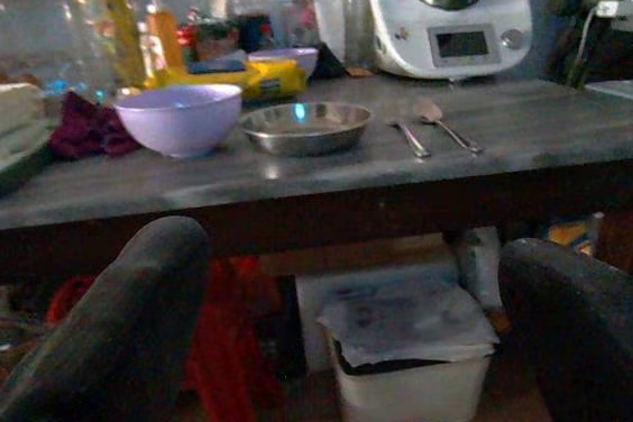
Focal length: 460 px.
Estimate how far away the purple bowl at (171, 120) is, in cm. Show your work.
Real size ≈ 11.9 cm
Edge pixels: (122, 120), (237, 120)
Size in the image = 237 - 122 = 115 px
Depth = focal length · real size / size in the image = 460 · 11.9 / 115 = 47.6 cm
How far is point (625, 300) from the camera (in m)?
0.070
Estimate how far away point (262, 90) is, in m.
0.717
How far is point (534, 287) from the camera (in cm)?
8.7
